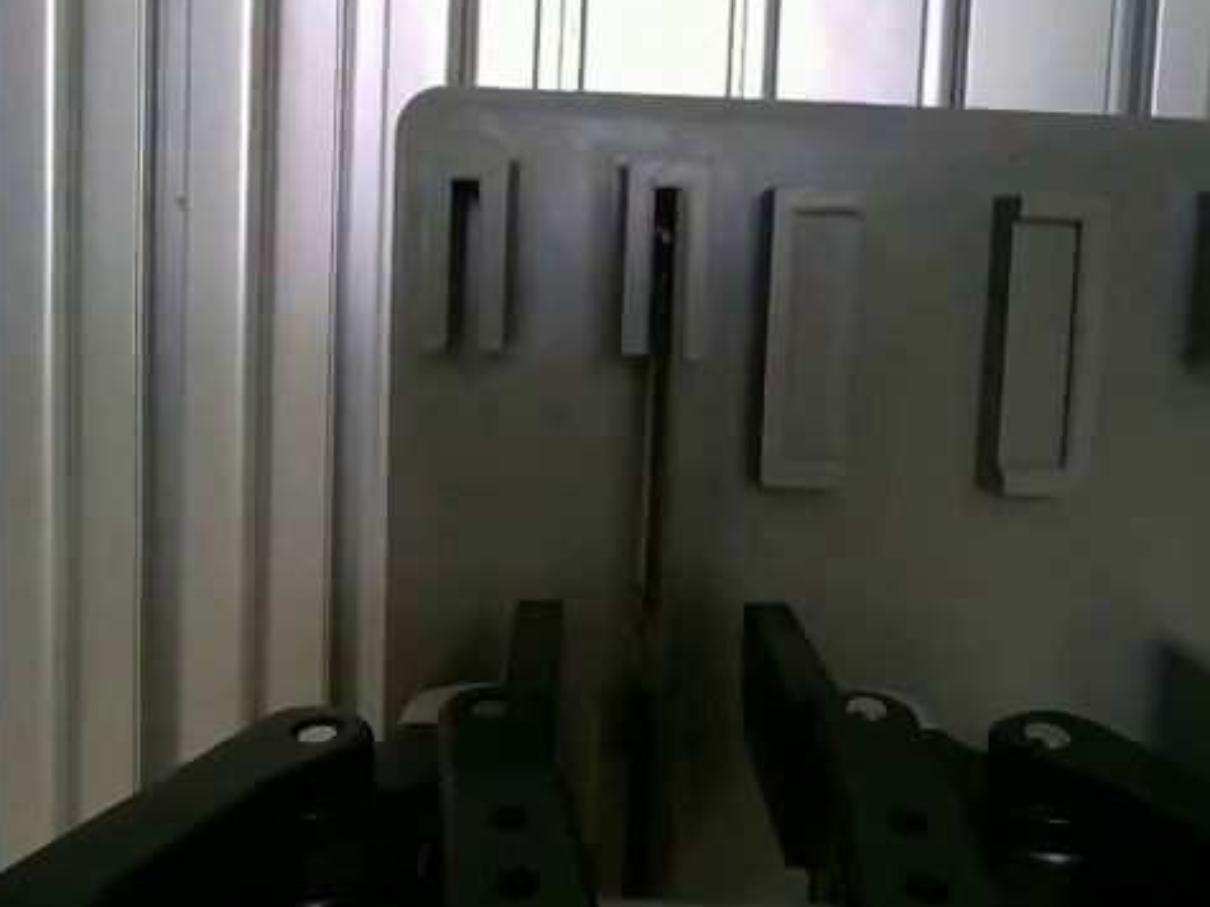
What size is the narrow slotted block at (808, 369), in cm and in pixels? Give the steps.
Physical span ≈ 5.7 cm
Edge pixels: (802, 489), (818, 191)
Apparent span = sqrt((818 - 802)^2 + (489 - 191)^2) = 298 px
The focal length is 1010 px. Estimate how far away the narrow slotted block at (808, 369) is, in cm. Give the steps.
Distance from the camera = focal length * physical span / apparent span = 1010 * 5.7 / 298 = 19.3 cm
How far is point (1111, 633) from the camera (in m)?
0.207
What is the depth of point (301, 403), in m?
0.209
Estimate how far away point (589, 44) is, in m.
0.204
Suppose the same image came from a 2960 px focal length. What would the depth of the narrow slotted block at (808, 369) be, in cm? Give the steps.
Distance from the camera = focal length * physical span / apparent span = 2960 * 5.7 / 298 = 56.6 cm
